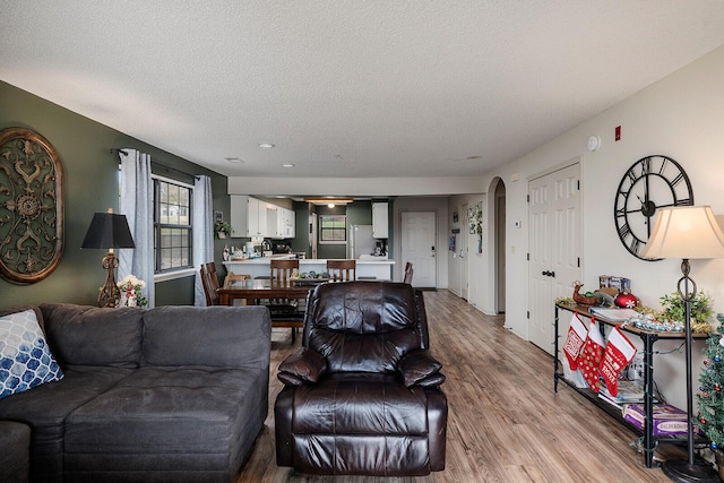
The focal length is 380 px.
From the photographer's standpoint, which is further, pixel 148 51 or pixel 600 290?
pixel 600 290

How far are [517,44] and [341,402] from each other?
7.33 feet

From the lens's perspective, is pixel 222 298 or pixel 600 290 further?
pixel 222 298

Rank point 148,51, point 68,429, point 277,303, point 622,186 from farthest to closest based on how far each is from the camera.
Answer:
1. point 277,303
2. point 622,186
3. point 148,51
4. point 68,429

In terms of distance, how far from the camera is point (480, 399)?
315cm

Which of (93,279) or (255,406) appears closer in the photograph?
(255,406)

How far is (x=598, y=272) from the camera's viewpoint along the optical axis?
3.42m

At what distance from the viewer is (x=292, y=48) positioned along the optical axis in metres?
2.25

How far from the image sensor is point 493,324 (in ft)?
19.5

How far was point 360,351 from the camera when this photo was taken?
2545mm

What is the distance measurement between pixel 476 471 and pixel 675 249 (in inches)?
65.6

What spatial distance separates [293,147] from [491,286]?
13.4 ft

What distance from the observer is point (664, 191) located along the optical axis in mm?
2672

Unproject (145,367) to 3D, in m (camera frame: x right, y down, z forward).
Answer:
(-1.45, 0.84, 2.55)

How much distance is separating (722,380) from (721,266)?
71 cm

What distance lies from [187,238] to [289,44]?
4.19 meters

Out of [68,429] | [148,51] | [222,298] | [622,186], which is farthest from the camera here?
[222,298]

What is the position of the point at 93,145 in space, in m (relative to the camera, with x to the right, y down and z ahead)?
(-2.56, -0.92, 3.65)

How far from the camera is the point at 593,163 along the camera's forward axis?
3.50 m

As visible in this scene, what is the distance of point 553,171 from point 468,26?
2773 mm

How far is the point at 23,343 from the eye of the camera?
2205 millimetres

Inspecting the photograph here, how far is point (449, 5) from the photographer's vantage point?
1819 mm

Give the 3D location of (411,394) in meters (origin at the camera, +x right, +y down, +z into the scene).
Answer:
(0.27, 0.84, 2.10)
